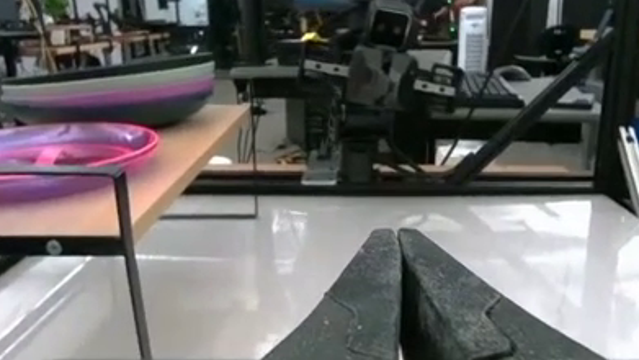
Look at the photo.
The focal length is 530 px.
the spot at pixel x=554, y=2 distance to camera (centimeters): 378
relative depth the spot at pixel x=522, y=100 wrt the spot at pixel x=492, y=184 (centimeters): 25
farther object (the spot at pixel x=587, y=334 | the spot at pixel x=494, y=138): spot at pixel x=494, y=138
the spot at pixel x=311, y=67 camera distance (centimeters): 58
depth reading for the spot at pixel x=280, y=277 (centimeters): 51
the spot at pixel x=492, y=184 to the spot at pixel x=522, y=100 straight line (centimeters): 33
